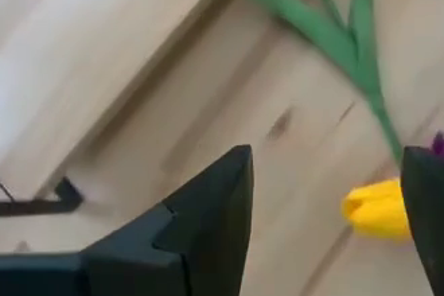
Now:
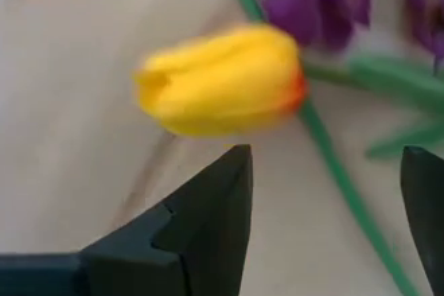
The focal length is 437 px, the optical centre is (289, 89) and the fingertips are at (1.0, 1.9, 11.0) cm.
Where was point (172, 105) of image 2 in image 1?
[363, 218]
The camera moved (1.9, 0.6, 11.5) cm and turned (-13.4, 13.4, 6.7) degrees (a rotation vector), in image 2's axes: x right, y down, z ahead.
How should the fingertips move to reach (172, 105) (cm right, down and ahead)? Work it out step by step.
Match in image 1: (363, 218)
Lens distortion: small
Without the rotation = (363, 218) rotated by (13.4, -13.4, -6.7) degrees = (267, 108)
Shift in x = 267 − 172 = 95 px
Pixels from centre = 267 − 289 = -22 px
Depth = (focal length × move right − pixels from centre × move ahead) ÷ shift = (437 × 1.9 − (-22) × 11.5) ÷ 95 = (830.3 − (-253)) ÷ 95 = 1083.3 ÷ 95 = 11.4 cm
Right of the camera = (x − centre x) × depth ÷ focal length = (172 − 289) × 11.4 ÷ 437 = -3.1 cm
Down from the camera = (y − centre y) × depth ÷ focal length = (105 − 89) × 11.4 ÷ 437 = 0.4 cm
From the fingertips = (right, down, depth) − fingertips = (-3.1, 0.4, 11.4) − (1.0, 1.9, 11.0) = (-4.1, -1.5, 0.4) cm
Between the fingers? maybe
